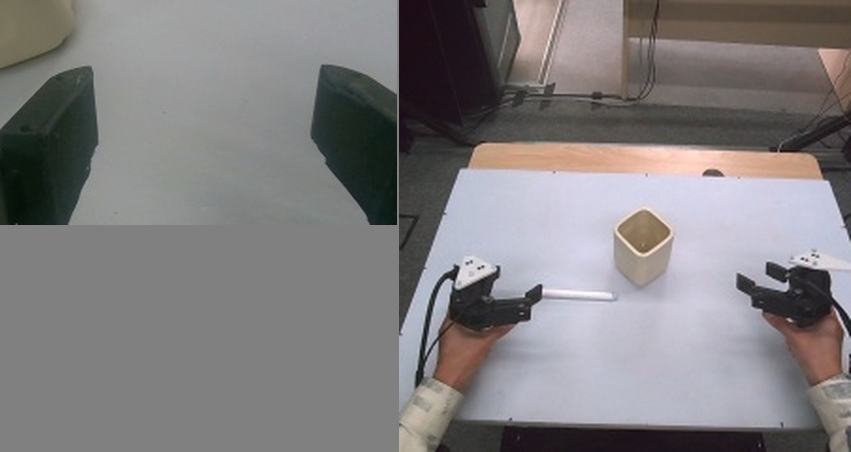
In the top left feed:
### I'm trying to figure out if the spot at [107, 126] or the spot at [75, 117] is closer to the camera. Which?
The spot at [75, 117].

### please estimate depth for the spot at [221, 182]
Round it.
0.16 m.

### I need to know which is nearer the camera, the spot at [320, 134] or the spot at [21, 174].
The spot at [21, 174].

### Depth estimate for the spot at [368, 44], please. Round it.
0.19 m.

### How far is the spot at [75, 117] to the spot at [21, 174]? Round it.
0.02 m.

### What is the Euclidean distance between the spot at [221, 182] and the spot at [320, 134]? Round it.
0.07 m.

